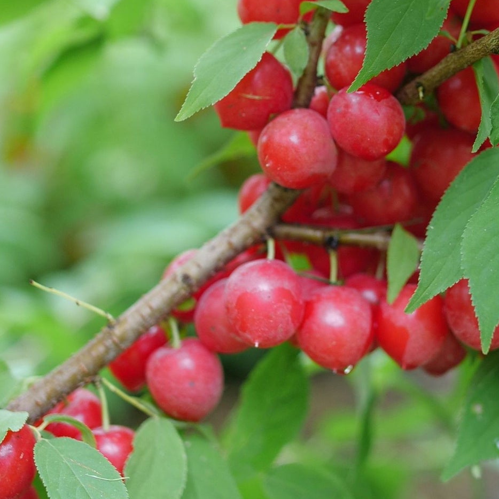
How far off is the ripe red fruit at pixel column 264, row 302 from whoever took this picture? roughly 30.7 cm
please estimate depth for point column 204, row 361 roughly 33.4 cm
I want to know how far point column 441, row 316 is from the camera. roughly 32.5 cm
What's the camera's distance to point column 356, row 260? roughly 35.7 cm
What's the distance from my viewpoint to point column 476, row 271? roughly 27.9 cm
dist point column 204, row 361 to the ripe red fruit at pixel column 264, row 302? roughly 3.8 cm
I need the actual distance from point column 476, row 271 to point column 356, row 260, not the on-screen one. roughly 8.3 cm
